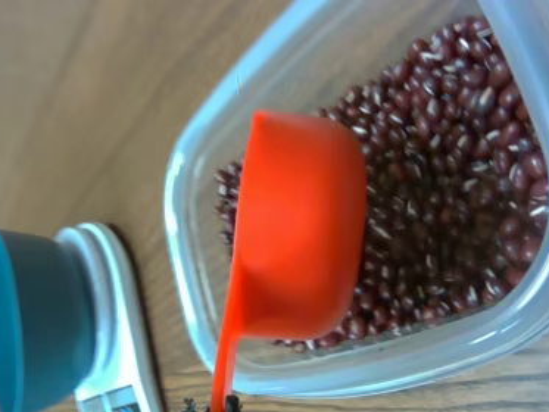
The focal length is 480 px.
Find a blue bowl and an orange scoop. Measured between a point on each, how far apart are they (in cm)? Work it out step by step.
Blue bowl: at (37, 322), depth ≈ 34.8 cm
Orange scoop: at (302, 190), depth ≈ 11.5 cm
Difference across the image ≈ 17.0 cm
Depth difference = 34.8 - 11.5 = 23.3 cm
Straight-line distance = sqrt(difference across the image^2 + depth difference^2) = sqrt(17.0^2 + 23.3^2) = 28.8 cm
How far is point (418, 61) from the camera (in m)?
0.16
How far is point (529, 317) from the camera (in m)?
0.11
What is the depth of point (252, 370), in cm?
18.4
